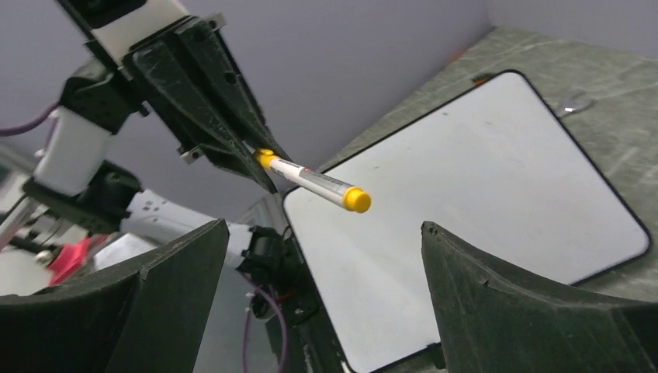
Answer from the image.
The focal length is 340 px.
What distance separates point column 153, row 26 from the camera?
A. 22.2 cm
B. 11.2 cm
A.

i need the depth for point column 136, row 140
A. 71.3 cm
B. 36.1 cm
A.

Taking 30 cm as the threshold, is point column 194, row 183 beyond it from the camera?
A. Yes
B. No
A.

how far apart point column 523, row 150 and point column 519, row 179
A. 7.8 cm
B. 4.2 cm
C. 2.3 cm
B.

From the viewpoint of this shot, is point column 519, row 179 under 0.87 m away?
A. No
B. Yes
B.

